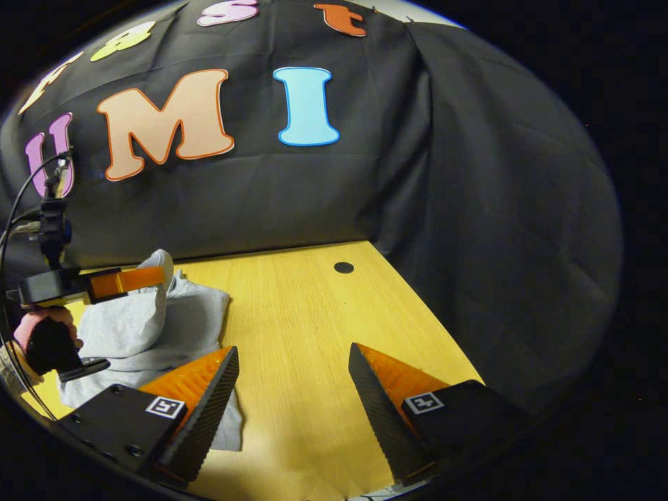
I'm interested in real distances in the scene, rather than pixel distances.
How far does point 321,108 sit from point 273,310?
0.633 metres

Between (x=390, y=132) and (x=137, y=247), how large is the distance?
0.905m

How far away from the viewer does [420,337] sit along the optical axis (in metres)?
0.385

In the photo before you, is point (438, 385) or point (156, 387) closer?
point (156, 387)

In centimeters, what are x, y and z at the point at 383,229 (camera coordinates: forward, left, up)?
(81.8, -18.5, 8.9)

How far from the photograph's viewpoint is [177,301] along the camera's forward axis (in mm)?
397

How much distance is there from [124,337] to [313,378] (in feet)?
1.277

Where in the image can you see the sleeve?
(165, 257)

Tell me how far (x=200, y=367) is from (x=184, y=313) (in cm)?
36.8

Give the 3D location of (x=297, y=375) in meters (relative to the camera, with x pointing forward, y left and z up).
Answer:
(0.308, 0.050, -0.231)

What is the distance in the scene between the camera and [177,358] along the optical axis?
0.907 ft

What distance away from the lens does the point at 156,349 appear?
272 millimetres

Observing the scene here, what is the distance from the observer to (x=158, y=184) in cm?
43.1

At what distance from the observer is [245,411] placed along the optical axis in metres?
0.230

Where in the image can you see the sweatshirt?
(153, 328)

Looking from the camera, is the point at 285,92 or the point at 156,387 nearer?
the point at 156,387

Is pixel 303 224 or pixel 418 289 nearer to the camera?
pixel 303 224

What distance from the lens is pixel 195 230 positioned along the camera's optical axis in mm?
538

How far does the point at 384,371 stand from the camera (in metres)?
0.107

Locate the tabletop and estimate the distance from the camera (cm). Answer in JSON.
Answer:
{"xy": [343, 267], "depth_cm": 61.0}
